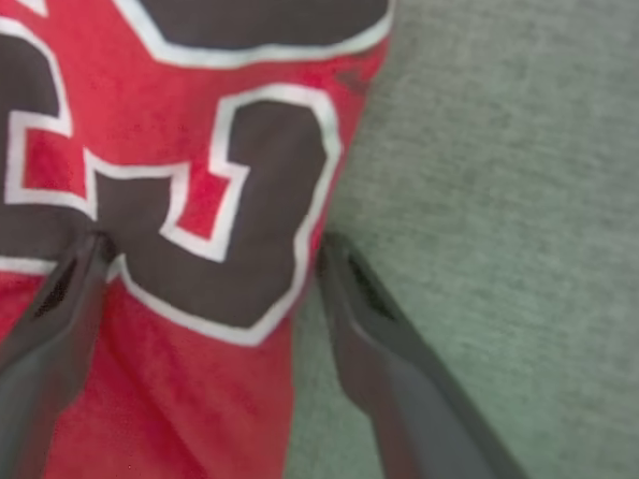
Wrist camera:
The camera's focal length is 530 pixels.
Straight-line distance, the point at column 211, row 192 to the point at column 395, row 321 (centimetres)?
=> 3.6
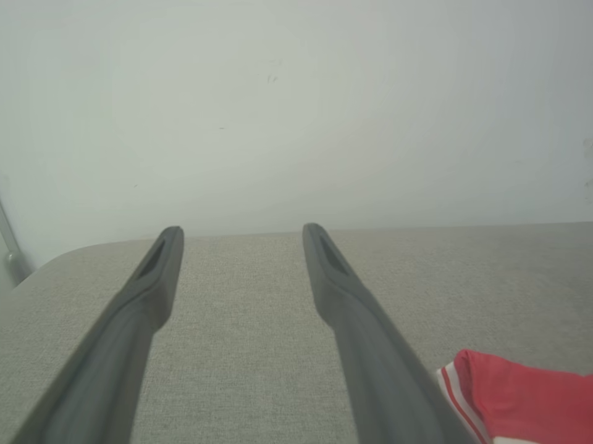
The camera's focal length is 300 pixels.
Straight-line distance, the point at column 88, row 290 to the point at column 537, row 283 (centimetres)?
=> 55.7
